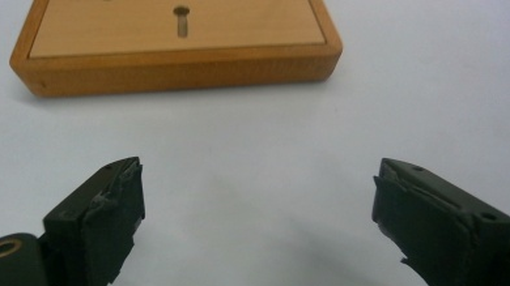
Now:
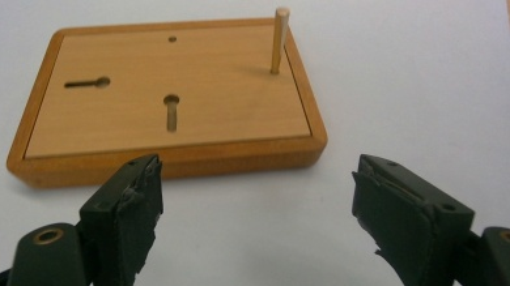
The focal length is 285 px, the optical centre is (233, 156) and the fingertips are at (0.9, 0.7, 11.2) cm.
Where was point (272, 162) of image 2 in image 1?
[286, 71]
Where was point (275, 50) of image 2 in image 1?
out of view
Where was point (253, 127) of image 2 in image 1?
[266, 35]
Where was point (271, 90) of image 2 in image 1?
[283, 5]
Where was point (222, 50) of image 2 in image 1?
out of view
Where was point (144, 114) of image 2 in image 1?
[154, 22]
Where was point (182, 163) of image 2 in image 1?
[194, 66]
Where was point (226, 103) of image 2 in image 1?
[238, 14]
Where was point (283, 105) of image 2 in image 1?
[295, 17]
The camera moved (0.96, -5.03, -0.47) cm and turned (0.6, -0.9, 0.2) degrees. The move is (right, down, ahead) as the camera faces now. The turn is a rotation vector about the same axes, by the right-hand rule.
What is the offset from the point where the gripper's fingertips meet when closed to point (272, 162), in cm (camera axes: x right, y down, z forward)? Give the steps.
Match in image 1: (286, 71)
Lens distortion: small
Without the rotation = (286, 71) rotated by (-0.6, 0.9, -0.2) degrees = (290, 74)
Shift in y = 74 - 162 = -88 px
Pixels from centre = 74 - 156 = -82 px
Depth = (focal length * move down - pixels from centre * move ahead) / shift = (285 * (-5.03) - (-82) * (-0.47)) / (-88) = (-1433.55 - 38.54) / (-88) = -1472.09 / (-88) = 16.7 cm
Right of the camera = (x - centre x) * depth / focal length = (272 - 233) * 16.7 / 285 = 2.3 cm
Down from the camera = (y - centre y) * depth / focal length = (162 - 156) * 16.7 / 285 = 0.4 cm
Offset = (right, down, depth) - fingertips = (2.3, 0.4, 16.7) - (0.9, 0.7, 11.2) = (1.4, -0.3, 5.5) cm
Is that point where the fingertips would close? no
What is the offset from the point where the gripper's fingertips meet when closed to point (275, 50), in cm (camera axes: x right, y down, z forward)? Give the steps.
Match in image 1: out of view, so can't triangulate
Depth ~ 17.8 cm
Right of the camera = (x - centre x) * depth / focal length = (275 - 233) * 17.8 / 285 = 2.6 cm
Down from the camera = (y - centre y) * depth / focal length = (50 - 156) * 17.8 / 285 = -6.6 cm
Offset = (right, down, depth) - fingertips = (2.6, -6.6, 17.8) - (0.9, 0.7, 11.2) = (1.7, -7.3, 6.6) cm
Is that point where the fingertips would close? no
